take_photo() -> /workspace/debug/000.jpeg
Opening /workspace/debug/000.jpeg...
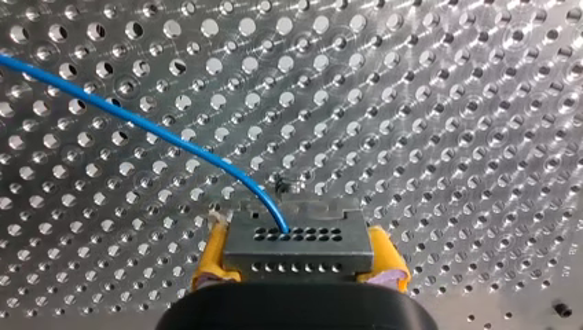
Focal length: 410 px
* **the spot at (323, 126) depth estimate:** 9.9 inches
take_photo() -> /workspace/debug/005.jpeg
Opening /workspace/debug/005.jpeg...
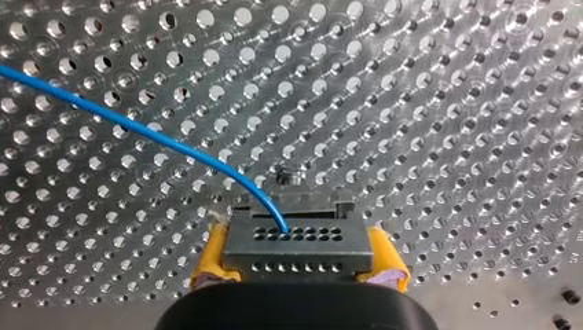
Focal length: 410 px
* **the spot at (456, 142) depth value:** 10.2 inches
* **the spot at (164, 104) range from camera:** 9.6 inches
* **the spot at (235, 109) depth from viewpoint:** 9.8 inches
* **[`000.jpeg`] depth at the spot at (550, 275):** 12.1 inches
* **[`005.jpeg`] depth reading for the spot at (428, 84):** 9.6 inches
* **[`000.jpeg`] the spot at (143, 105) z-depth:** 9.5 inches
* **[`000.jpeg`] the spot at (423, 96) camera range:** 9.7 inches
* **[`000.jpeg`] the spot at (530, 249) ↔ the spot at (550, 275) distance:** 1.3 inches
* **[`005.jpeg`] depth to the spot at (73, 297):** 12.1 inches
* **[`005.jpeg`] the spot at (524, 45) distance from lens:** 9.2 inches
